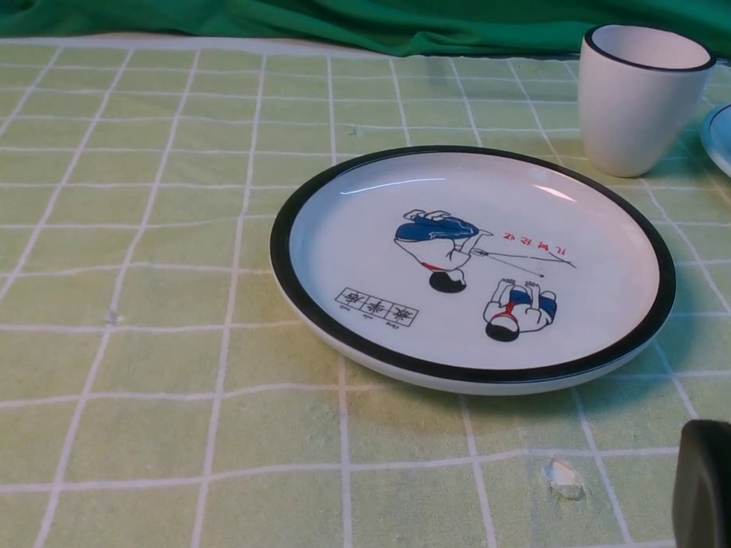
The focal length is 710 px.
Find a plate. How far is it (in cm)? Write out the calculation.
Position in the image: (472, 268)
Endpoints: (270, 241), (673, 299)
Apparent size = √((673 − 270)² + (299 − 241)²) = 407 px
True size ≈ 18.2 cm
Depth = focal length × true size ÷ apparent size = 710 × 18.2 ÷ 407 = 31.7 cm
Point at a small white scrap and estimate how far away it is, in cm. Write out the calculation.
Position in the image: (566, 483)
Endpoints: (544, 470), (584, 491)
Apparent size = √((584 − 544)² + (491 − 470)²) = 45 px
True size ≈ 1.6 cm
Depth = focal length × true size ÷ apparent size = 710 × 1.6 ÷ 45 = 25.2 cm
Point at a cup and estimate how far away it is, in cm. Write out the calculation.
Position in the image: (657, 89)
Endpoints: (578, 97), (696, 106)
Apparent size = √((696 − 578)² + (106 − 97)²) = 118 px
True size ≈ 6.8 cm
Depth = focal length × true size ÷ apparent size = 710 × 6.8 ÷ 118 = 40.9 cm
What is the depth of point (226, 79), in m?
0.501
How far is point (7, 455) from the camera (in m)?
0.244
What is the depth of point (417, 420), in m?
0.275
